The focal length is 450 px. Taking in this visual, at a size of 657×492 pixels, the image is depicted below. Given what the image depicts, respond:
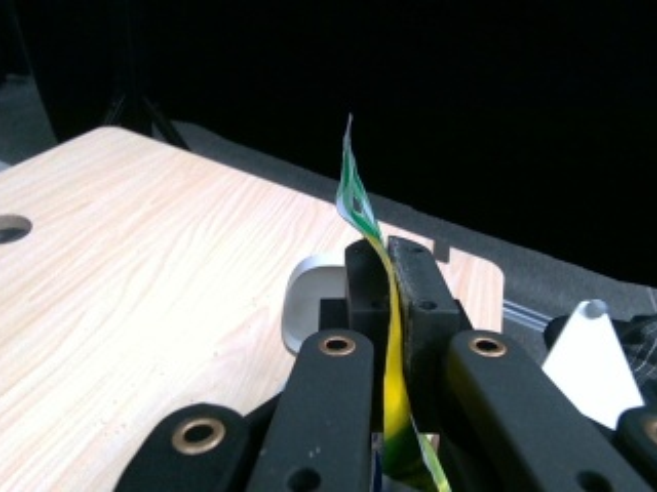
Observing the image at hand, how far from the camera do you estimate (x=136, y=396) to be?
13.74 inches

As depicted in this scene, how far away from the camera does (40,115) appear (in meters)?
1.957

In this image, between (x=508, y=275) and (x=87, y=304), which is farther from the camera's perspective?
(x=508, y=275)

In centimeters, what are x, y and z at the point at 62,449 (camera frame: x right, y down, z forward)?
(-18.2, 14.0, 31.0)

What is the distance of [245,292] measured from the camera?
17.86 inches

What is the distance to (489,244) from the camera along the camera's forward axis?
5.480 feet

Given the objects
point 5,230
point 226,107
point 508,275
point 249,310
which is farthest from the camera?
point 508,275

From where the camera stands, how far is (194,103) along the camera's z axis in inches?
57.22

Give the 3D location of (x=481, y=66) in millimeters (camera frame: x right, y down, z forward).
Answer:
(389, -456, 1114)

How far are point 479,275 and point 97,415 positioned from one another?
0.423 m

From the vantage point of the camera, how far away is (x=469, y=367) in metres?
0.066

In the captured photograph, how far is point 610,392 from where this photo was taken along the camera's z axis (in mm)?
133

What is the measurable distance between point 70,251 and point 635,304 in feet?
5.821

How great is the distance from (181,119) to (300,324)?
4.674 feet

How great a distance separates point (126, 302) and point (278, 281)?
0.146m

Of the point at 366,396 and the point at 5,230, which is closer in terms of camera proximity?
the point at 366,396

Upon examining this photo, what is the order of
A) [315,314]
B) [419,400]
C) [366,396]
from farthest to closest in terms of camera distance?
[315,314]
[419,400]
[366,396]

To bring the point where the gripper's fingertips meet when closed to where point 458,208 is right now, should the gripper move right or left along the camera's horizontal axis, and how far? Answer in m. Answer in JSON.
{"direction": "right", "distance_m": 0.388}

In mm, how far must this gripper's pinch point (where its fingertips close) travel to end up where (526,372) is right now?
52

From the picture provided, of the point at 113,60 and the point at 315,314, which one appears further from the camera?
the point at 113,60

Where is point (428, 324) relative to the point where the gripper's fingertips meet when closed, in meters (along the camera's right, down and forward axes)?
(0.004, 0.007, -0.033)

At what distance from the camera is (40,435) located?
1.033ft

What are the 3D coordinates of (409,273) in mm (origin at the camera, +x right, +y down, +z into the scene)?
(17, 6, 94)

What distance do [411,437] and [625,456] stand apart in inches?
1.42

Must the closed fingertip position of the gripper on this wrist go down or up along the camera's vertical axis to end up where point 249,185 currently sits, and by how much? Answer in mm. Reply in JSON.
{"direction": "up", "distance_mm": 89}

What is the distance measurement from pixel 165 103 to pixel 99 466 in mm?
1390

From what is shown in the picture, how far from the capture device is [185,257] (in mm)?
478
